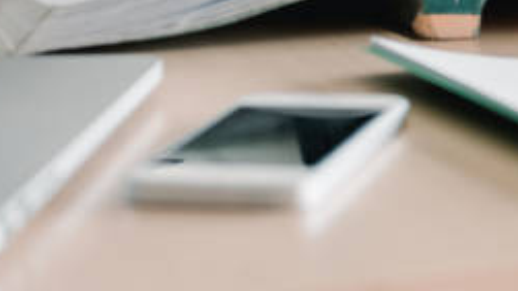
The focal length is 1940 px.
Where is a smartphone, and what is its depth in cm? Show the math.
Pixel: (273, 151)
Edge pixels: (128, 188), (407, 112)
Apparent size = sqrt((407 - 128)^2 + (188 - 112)^2) = 289 px
Actual size ≈ 10.2 cm
Distance = focal length * actual size / apparent size = 1940 * 10.2 / 289 = 68.5 cm
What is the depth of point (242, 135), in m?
0.699
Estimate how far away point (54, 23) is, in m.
0.844
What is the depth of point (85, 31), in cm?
84.8
